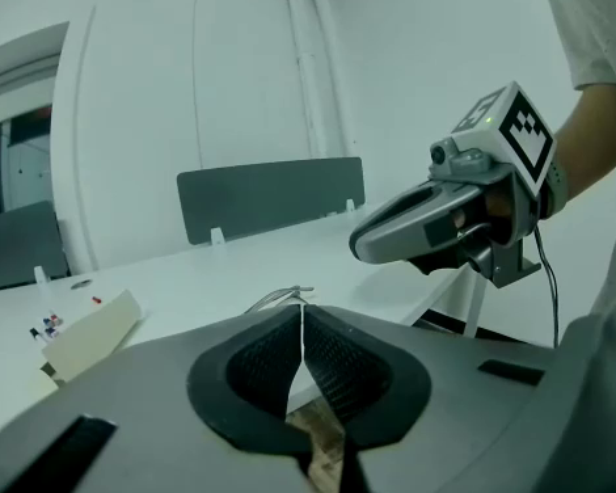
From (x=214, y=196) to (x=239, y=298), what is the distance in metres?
0.424

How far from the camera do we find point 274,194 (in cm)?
71.3

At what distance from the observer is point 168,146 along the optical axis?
0.578 metres

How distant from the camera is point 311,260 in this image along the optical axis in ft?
1.454

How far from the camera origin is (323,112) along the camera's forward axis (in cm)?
80.0

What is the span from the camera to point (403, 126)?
82.5cm

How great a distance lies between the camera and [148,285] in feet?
1.268

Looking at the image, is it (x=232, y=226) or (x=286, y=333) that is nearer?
(x=286, y=333)

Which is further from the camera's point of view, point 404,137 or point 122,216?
point 404,137

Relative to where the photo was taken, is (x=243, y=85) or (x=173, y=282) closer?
(x=173, y=282)

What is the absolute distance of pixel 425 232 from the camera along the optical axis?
0.423 ft

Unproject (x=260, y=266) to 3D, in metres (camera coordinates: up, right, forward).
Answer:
(-0.047, -0.107, 0.441)

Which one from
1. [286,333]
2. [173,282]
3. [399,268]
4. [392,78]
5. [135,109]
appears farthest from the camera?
[392,78]

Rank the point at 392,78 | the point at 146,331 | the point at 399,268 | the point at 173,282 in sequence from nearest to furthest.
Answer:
the point at 146,331 → the point at 399,268 → the point at 173,282 → the point at 392,78

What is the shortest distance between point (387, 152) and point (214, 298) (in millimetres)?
991

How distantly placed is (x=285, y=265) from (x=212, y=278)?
0.516ft

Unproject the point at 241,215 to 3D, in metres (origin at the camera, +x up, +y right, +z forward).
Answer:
(0.105, -0.233, 0.668)

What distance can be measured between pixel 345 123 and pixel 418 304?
0.967 m

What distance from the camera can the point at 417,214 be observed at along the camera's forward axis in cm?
13.3

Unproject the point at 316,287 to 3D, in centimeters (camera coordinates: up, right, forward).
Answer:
(-6.8, 1.4, 32.8)

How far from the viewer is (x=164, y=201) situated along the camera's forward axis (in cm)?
61.9

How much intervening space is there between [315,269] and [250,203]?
15.90 inches

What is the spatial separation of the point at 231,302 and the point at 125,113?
0.789 metres
